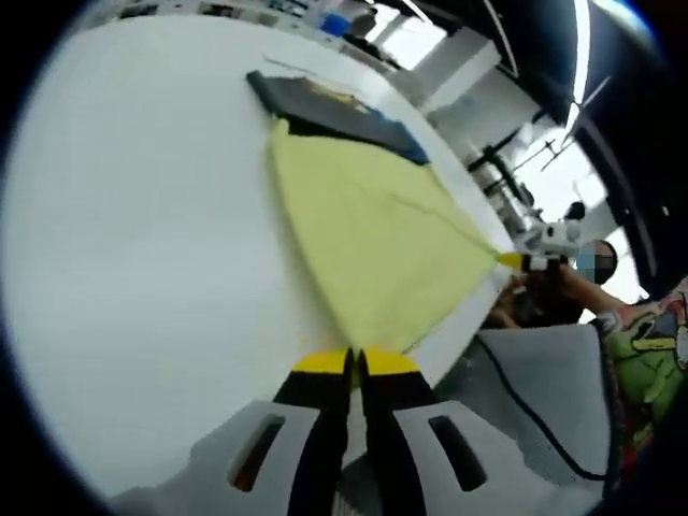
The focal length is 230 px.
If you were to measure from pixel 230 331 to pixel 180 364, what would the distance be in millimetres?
35

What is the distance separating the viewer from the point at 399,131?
1.367 ft

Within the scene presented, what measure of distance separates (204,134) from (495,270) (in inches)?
19.58

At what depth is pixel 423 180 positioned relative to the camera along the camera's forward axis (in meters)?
0.357

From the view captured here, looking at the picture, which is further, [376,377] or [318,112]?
[318,112]

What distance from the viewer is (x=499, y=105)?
316.1 centimetres

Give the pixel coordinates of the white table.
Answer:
(140, 247)

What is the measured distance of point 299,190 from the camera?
6.95 inches

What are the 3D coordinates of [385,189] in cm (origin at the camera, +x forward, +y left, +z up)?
(25.8, -3.8, 7.3)

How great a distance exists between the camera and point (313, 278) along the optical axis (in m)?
0.150

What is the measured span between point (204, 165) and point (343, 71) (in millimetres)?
647

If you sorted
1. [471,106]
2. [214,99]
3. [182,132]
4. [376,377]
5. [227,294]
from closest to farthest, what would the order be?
[376,377], [227,294], [182,132], [214,99], [471,106]

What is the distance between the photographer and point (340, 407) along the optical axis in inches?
2.62

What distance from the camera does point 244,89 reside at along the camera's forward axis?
8.35 inches

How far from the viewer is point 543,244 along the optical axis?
336 mm

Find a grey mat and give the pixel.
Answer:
[538,397]

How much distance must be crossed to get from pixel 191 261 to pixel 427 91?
4451mm

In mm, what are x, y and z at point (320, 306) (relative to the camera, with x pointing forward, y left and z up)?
(144, 21, -35)

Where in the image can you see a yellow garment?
(366,231)

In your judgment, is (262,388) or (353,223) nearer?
(262,388)
